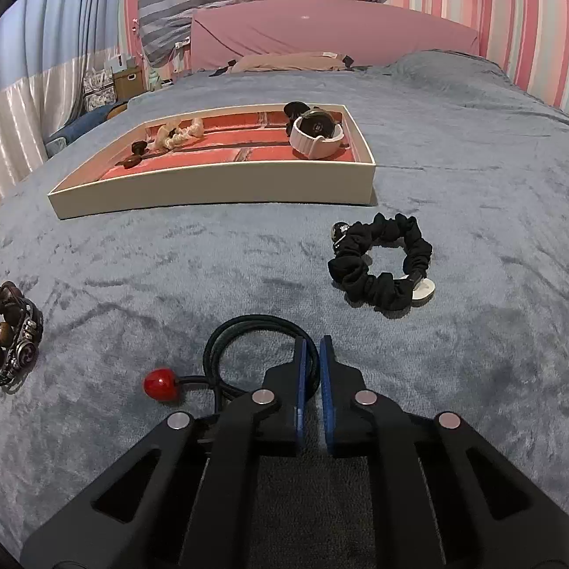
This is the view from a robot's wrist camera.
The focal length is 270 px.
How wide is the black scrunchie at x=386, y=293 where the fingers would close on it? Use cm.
That'd be about 5.5 centimeters.

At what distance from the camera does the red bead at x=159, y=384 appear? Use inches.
3.7 inches or so.

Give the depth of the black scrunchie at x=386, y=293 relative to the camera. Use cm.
Somewhere near 13.2 centimeters.

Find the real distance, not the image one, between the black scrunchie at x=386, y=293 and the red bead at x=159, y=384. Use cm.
About 11.4 centimeters.

